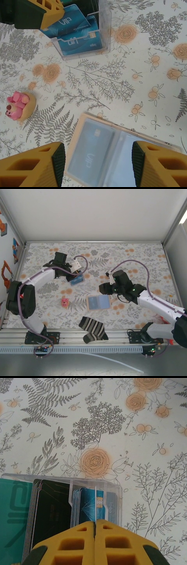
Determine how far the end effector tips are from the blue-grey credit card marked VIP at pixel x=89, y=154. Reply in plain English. About 6.3 in straight-line.
